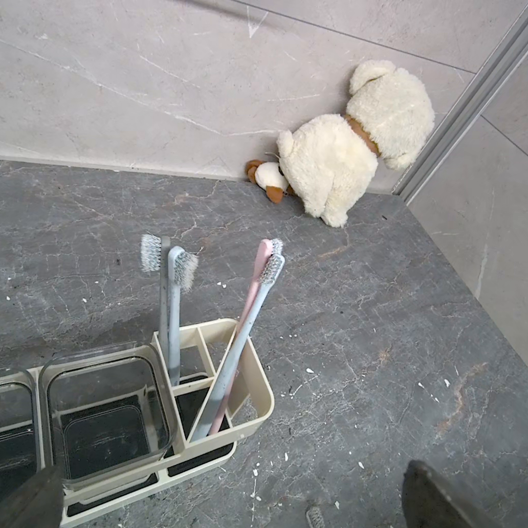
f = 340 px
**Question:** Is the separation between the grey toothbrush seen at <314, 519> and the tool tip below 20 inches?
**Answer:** Yes

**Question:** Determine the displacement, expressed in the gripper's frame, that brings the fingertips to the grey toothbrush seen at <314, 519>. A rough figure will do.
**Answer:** Right: 3 inches, down: 9 inches, forward: 5 inches

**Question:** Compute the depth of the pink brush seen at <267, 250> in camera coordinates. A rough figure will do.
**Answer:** About 10 inches

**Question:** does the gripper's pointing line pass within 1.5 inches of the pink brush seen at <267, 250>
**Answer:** Yes

